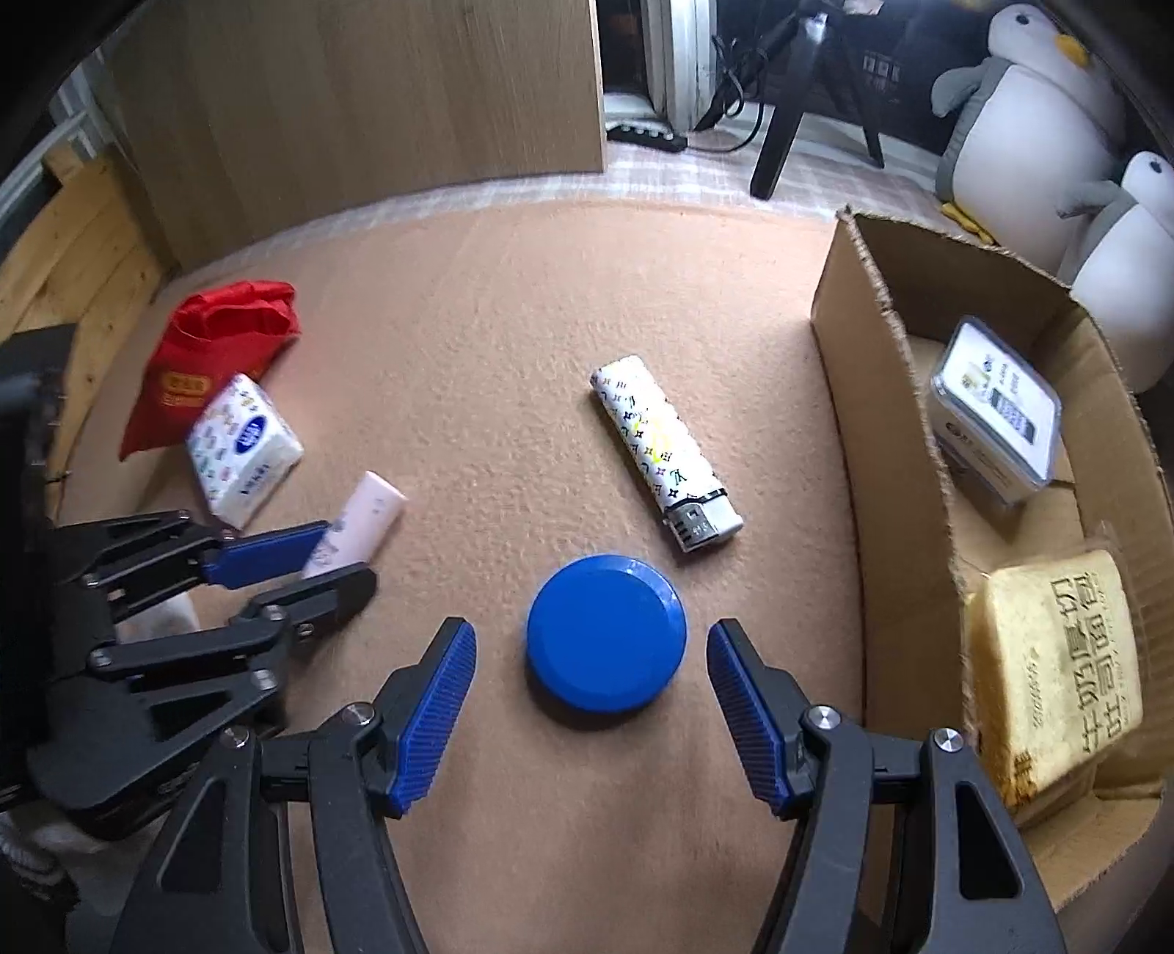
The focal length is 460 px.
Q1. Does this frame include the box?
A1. Yes

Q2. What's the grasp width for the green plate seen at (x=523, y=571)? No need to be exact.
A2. Green plate not visible

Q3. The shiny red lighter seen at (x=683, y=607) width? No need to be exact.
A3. Not in view

